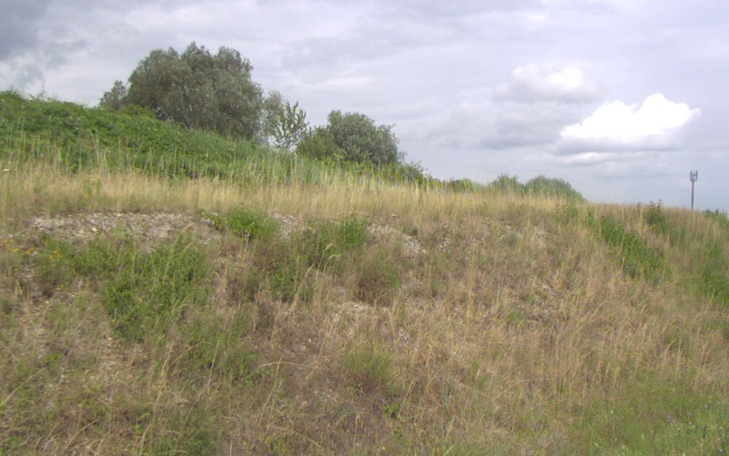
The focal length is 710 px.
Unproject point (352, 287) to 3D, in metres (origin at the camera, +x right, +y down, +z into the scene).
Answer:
(-0.14, 0.66, 8.17)

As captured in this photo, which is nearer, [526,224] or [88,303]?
[88,303]

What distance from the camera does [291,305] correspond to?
7409 mm

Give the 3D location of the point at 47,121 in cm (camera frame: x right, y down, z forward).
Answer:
(-942, -304, 2099)

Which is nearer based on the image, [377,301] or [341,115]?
[377,301]

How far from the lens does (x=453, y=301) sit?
9.21 m

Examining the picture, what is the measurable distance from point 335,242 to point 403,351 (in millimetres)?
1908

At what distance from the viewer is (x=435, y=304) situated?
8866mm

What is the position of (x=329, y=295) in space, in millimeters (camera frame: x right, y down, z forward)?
(-386, 724, 7863)

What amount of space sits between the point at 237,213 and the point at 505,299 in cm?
386

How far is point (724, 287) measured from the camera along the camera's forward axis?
589 inches

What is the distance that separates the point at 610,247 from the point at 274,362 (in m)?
10.4

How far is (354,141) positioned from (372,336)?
6754cm

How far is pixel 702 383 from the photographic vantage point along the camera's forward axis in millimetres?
9804

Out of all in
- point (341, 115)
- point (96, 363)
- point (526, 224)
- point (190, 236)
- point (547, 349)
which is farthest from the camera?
point (341, 115)

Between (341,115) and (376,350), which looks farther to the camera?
(341,115)

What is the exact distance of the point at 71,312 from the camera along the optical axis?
587 centimetres

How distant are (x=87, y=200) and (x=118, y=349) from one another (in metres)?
2.98

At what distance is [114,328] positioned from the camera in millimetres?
6021

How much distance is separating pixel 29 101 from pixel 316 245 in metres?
18.1

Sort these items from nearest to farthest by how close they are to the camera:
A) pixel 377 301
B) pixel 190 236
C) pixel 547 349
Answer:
pixel 190 236, pixel 377 301, pixel 547 349

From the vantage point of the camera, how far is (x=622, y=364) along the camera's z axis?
331 inches

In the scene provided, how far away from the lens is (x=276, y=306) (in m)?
7.23
